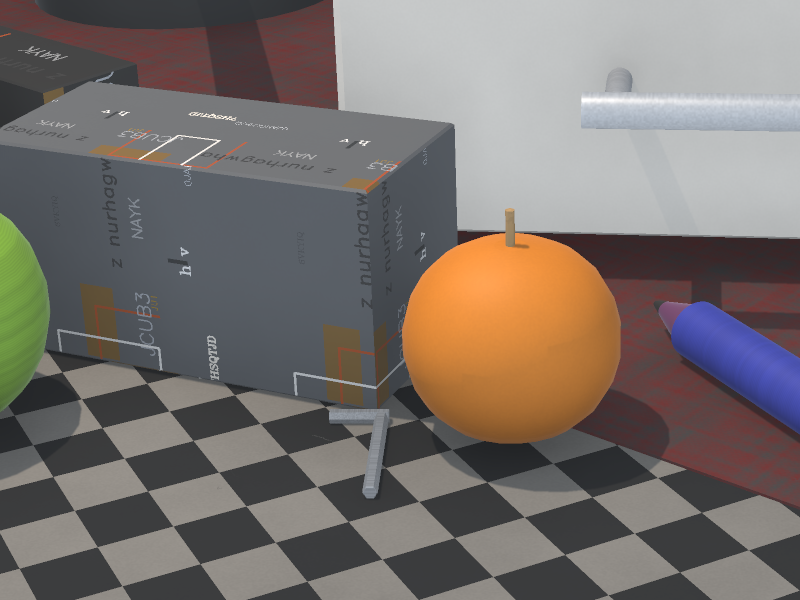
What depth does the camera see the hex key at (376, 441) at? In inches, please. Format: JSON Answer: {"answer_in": 20}
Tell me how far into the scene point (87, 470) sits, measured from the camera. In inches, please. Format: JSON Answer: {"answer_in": 19}
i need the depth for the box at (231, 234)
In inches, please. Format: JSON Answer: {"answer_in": 20}
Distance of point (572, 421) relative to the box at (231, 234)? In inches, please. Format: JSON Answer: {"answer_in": 4}
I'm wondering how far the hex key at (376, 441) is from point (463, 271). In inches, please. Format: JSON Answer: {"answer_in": 2}
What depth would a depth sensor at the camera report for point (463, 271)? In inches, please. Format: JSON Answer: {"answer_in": 19}
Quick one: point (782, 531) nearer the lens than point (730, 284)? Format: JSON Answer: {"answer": true}
